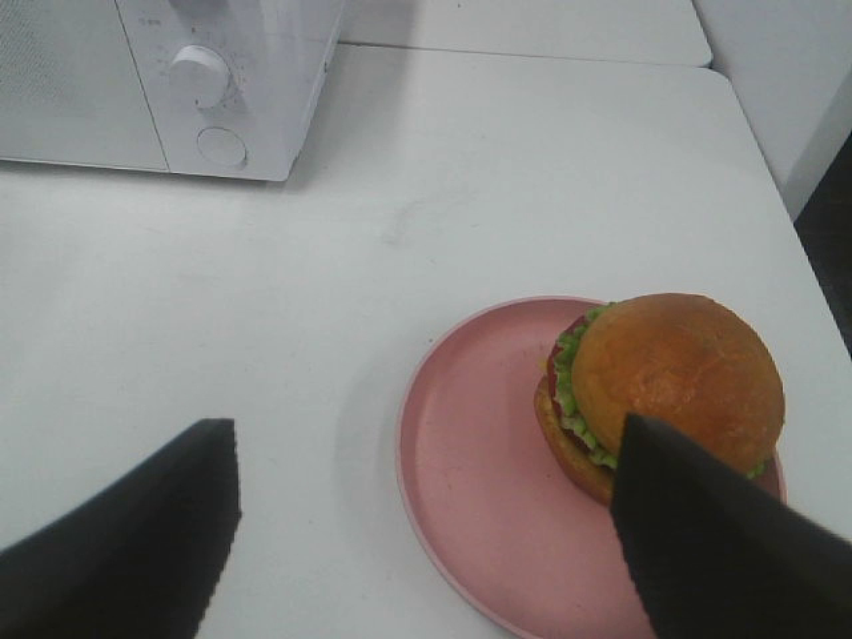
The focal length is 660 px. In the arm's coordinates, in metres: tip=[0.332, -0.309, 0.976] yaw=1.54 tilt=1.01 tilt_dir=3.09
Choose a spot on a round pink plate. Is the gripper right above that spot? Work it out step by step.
Round pink plate: pixel (467, 494)
Where the gripper would land: below the picture
Offset right in the picture ~ 0.038 m
Offset up in the picture ~ 0.084 m
Picture right, in the arm's axes = (cos(yaw), sin(yaw)) = (cos(1.54), sin(1.54)) = (0.031, 1.000)
Picture up, in the arm's axes = (-sin(yaw), cos(yaw)) = (-1.000, 0.031)
Move = offset right * picture right + offset up * picture up = 0.038 * (0.031, 1.000) + 0.084 * (-1.000, 0.031) = (-0.083, 0.041) m
Target = tip + move = (0.332, -0.309) + (-0.083, 0.041) = (0.249, -0.268) m
Length of the move = sqrt((-0.083)**2 + 0.041**2) = 0.093 m
Lined up (within 0.02 m)? 0.093 >= 0.02, so no
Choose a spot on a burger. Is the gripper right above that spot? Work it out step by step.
Burger: pixel (660, 386)
Where the gripper would land: below the picture
Offset right in the picture ~ 0.117 m
Offset up in the picture ~ 0.100 m
Picture right, in the arm's axes = (cos(yaw), sin(yaw)) = (cos(1.54), sin(1.54)) = (0.031, 1.000)
Picture up, in the arm's axes = (-sin(yaw), cos(yaw)) = (-1.000, 0.031)
Move = offset right * picture right + offset up * picture up = 0.117 * (0.031, 1.000) + 0.100 * (-1.000, 0.031) = (-0.096, 0.120) m
Target = tip + move = (0.332, -0.309) + (-0.096, 0.120) = (0.236, -0.189) m
Length of the move = sqrt((-0.096)**2 + 0.120**2) = 0.154 m
Lined up (within 0.02 m)? 0.154 >= 0.02, so no
